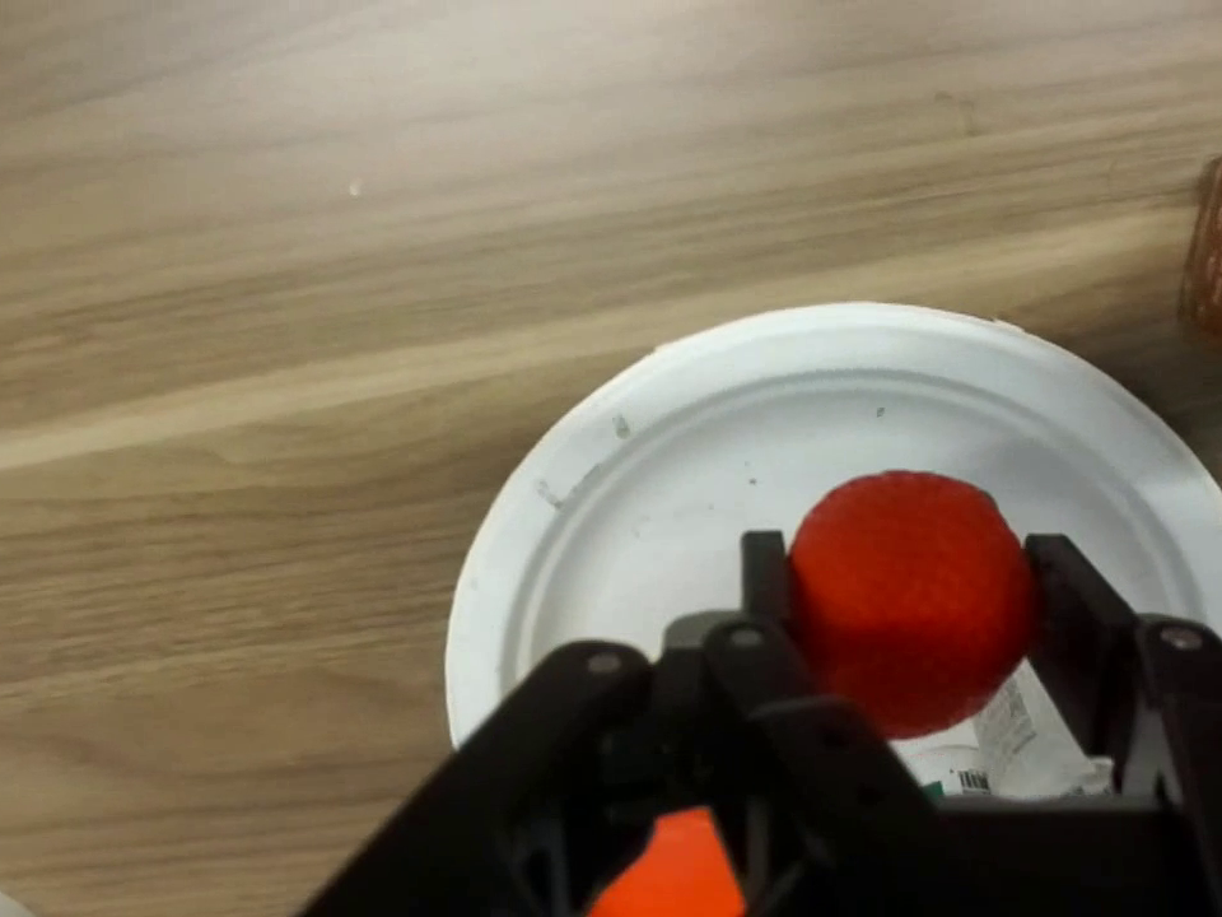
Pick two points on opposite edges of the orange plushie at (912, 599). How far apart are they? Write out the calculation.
True size ~ 4.4 cm
Opposite edges: (849, 482), (973, 714)
Size in pixels = sqrt((973 - 849)**2 + (714 - 482)**2) = 263 px
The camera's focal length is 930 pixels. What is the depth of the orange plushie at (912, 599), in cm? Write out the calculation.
Distance = focal length * true size / size in pixels = 930 * 4.4 / 263 = 15.6 cm
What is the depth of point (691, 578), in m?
0.26
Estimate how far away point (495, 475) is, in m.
0.26
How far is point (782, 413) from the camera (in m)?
0.24
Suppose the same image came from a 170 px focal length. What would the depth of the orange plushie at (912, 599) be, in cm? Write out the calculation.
Distance = focal length * true size / size in pixels = 170 * 4.4 / 263 = 2.8 cm
